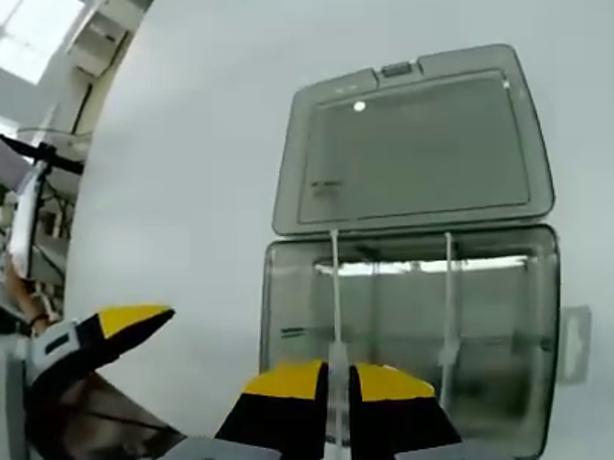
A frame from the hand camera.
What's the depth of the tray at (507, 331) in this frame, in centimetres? 15.1
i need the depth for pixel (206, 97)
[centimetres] 36.2
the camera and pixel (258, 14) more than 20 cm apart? Yes
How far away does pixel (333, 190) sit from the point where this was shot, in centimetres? 20.2
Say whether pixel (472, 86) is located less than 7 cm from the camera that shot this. No
